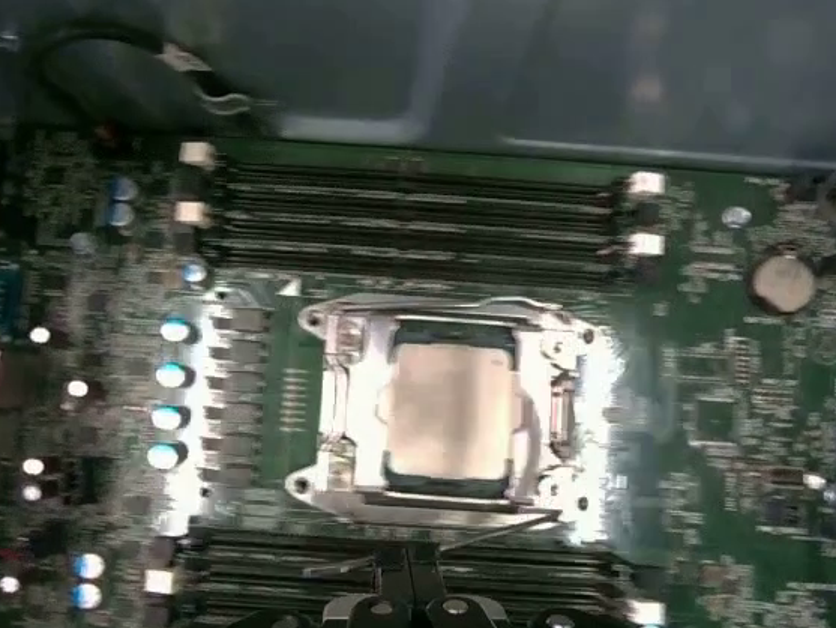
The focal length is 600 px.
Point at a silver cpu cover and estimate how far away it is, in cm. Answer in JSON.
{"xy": [449, 392], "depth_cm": 19.4}
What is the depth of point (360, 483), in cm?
19.3
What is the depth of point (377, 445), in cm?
19.3
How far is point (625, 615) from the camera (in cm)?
18.0
